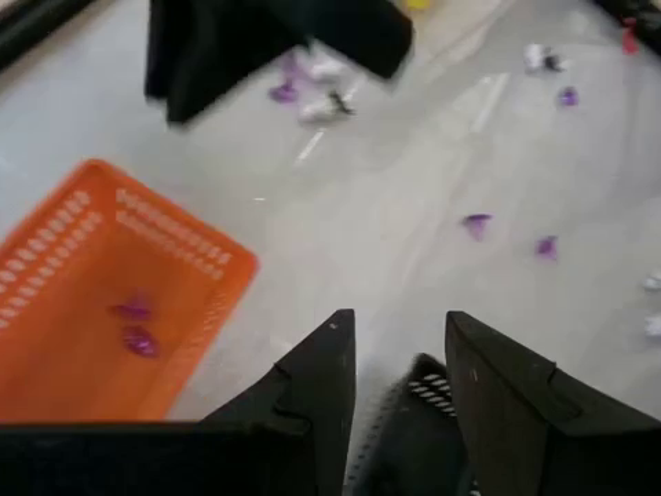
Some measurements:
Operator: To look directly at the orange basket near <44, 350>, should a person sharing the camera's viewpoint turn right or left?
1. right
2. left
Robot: 2
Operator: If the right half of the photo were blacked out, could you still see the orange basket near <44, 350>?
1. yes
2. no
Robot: 1
